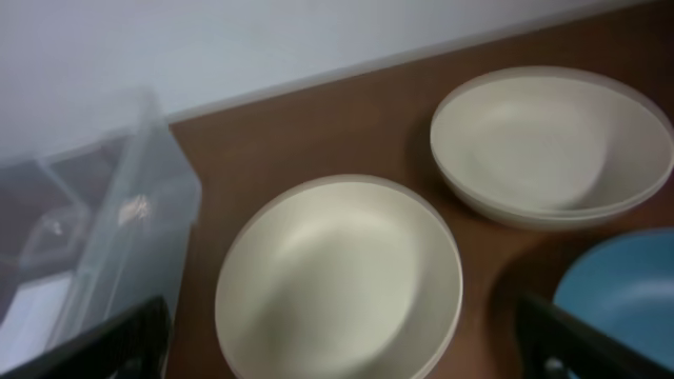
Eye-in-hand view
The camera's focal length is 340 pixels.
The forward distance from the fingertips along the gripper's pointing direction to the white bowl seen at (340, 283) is 18.0 cm.
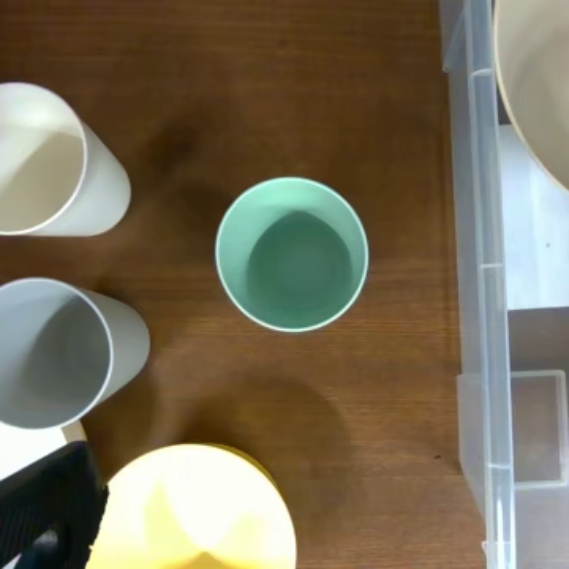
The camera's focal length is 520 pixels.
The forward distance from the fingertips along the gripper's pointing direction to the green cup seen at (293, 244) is 24.3 cm.
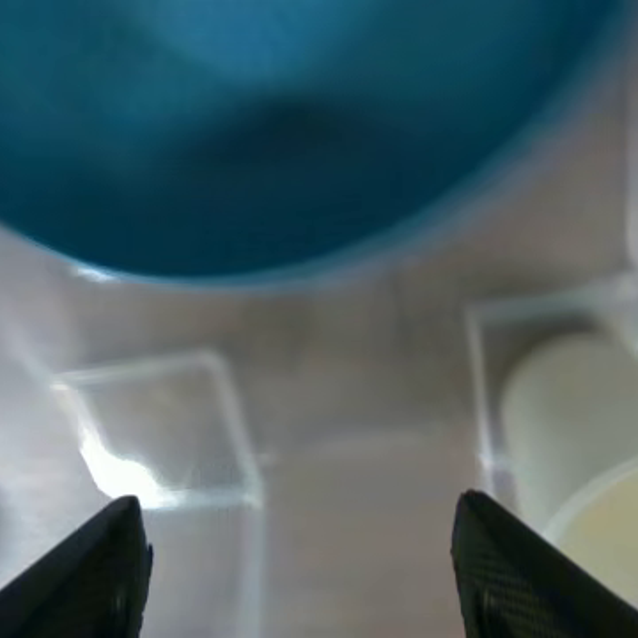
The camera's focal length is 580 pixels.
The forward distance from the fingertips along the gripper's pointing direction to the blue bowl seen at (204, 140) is 11.1 cm.
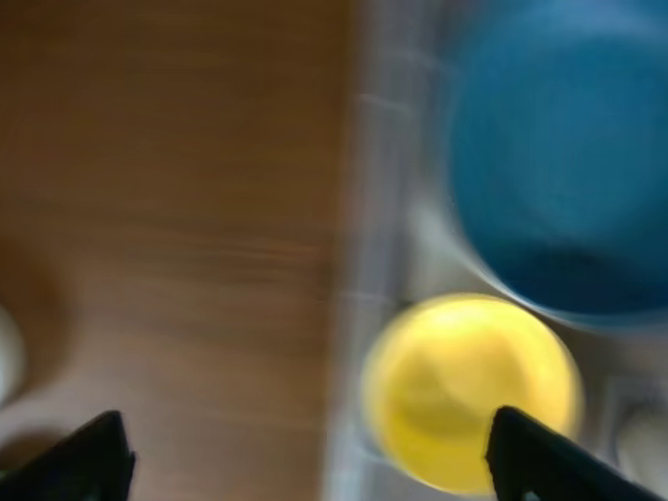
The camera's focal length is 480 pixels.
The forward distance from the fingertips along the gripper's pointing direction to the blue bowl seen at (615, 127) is 23.2 cm.
